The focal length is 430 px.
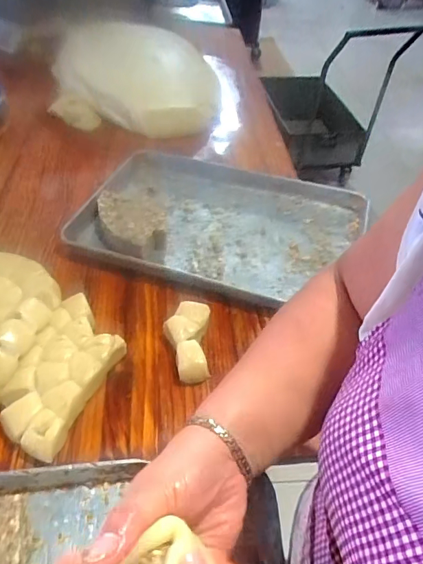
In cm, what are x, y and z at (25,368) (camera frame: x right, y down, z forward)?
(-28.7, 13.4, 67.0)

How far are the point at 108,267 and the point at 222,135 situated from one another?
713 millimetres

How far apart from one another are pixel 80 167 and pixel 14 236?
35.4 centimetres

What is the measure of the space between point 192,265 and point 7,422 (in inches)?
17.67

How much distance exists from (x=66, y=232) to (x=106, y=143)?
0.52 metres

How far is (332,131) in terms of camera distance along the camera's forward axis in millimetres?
2227

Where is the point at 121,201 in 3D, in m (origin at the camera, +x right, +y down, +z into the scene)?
(-0.203, -0.182, 0.981)

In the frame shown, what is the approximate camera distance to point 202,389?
0.71 m

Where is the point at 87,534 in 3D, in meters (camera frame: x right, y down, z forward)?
(-0.166, 0.339, 0.581)

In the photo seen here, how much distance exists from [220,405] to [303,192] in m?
0.83

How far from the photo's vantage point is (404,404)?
0.23 meters

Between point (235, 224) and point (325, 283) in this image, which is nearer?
point (325, 283)

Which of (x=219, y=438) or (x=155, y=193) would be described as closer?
(x=219, y=438)

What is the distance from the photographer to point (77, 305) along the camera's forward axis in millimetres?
761

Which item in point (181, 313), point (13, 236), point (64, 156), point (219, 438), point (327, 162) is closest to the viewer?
point (219, 438)

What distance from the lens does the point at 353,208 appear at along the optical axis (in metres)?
1.04

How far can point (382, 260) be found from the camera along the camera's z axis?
370 millimetres

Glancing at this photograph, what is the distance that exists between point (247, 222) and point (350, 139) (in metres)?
1.60

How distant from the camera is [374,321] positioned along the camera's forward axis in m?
0.29

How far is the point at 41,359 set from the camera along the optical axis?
2.222 feet

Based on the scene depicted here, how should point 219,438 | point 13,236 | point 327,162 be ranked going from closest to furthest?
point 219,438
point 13,236
point 327,162

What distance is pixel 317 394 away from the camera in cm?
35.1

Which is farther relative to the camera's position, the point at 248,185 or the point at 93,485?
the point at 248,185
